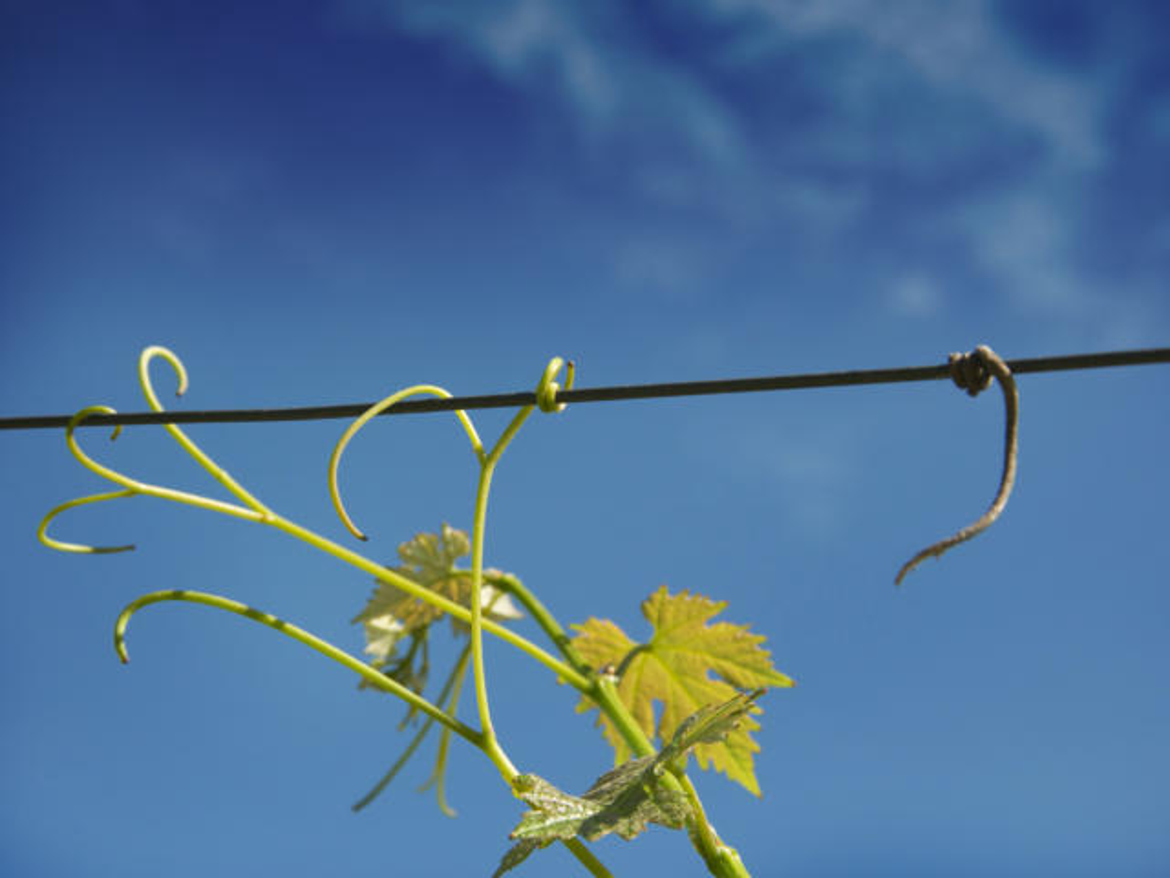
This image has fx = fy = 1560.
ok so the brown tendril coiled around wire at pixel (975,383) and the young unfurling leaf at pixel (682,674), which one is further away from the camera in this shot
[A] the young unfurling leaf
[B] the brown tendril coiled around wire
A

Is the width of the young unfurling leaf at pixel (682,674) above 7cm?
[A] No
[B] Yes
A

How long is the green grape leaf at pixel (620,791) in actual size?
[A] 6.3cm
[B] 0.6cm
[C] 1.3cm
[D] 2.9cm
A

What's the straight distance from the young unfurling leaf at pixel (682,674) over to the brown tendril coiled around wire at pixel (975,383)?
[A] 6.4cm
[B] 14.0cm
B

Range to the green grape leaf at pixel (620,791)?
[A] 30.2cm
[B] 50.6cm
A

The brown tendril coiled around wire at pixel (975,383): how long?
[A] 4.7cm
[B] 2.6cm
A

